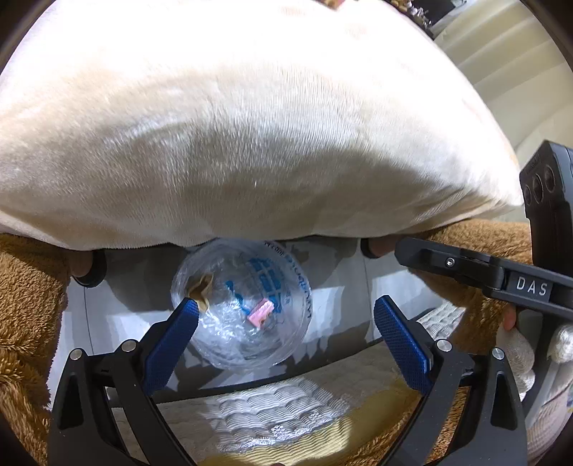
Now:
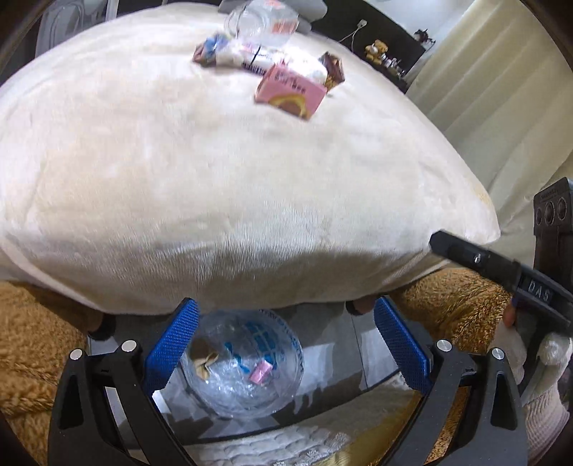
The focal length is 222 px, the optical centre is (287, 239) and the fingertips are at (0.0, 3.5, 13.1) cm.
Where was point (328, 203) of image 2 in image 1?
[366, 91]
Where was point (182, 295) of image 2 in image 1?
[154, 217]
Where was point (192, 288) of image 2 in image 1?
[164, 201]
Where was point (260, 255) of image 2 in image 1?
[265, 143]
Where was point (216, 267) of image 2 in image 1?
[195, 161]
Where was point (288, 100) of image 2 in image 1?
out of view
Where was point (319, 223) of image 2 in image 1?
[356, 110]
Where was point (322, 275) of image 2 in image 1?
[351, 193]
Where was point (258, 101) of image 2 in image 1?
out of view
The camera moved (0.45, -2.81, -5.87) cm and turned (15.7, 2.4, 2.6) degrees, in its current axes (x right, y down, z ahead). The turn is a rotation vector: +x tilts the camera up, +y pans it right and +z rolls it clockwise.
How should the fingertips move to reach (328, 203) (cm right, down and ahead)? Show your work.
In image 1: (366, 91)
Lens distortion: too large to triangulate
Depth ≈ 18.5 cm
Right of the camera = (x − centre x) × depth ÷ focal length = (328 − 287) × 18.5 ÷ 222 = 3.4 cm
Down from the camera = (y − centre y) × depth ÷ focal length = (203 − 239) × 18.5 ÷ 222 = -3.0 cm
From the fingertips = (right, down, depth) − fingertips = (3.4, -3.0, 18.5) − (0.0, 3.5, 13.1) = (3.4, -6.5, 5.4) cm
If I closed now, would that point be between the fingertips? no
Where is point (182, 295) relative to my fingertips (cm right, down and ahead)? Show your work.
In image 1: (154, 217)
Lens distortion: large, but it mostly cancels out here
With the camera's turn undone = (154, 217) rotated by (-15.7, -2.4, -2.6) degrees = (139, 285)
Parallax in x = 139 − 182 = -43 px
Pixels from centre = 139 − 287 = -148 px
Depth = (focal length × move right − pixels from centre × move ahead) ÷ parallax = (222 × 0.45 − (-148) × (-5.87)) ÷ (-43) = (99.9 − 868.76) ÷ (-43) = -768.86 ÷ (-43) = 17.9 cm
Right of the camera ≈ -9.5 cm
Down from the camera ≈ 5.1 cm
From the fingertips = (right, down, depth) − fingertips = (-9.5, 5.1, 17.9) − (0.0, 3.5, 13.1) = (-9.5, 1.6, 4.8) cm
If I closed now, would that point be between the fingertips? no
